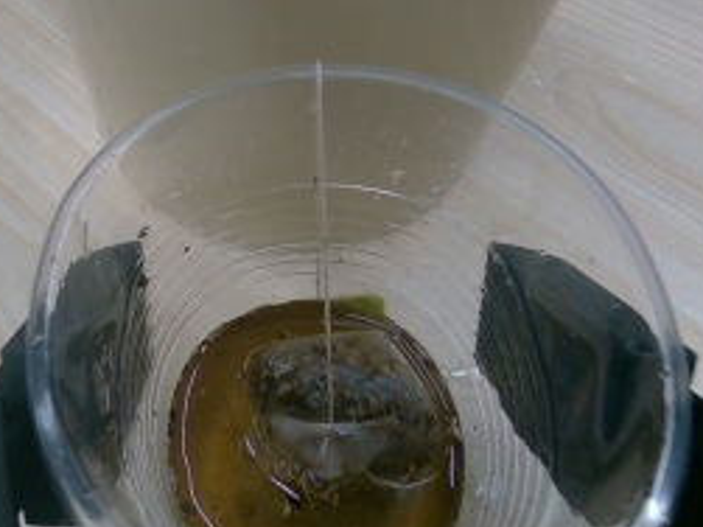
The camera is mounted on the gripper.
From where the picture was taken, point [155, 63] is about 4.4 inches away.
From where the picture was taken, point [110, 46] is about 5.2 inches away.
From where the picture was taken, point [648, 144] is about 9.0 inches away.
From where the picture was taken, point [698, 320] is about 7.6 inches away.
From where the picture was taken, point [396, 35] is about 4.3 inches away.
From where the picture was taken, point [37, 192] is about 7.2 inches away.
